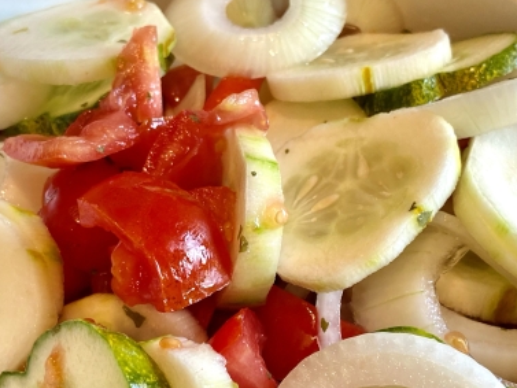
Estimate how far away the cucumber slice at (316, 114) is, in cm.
30.6
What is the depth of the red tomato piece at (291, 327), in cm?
27.0
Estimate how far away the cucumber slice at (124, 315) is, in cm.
26.2
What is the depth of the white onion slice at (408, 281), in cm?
27.6
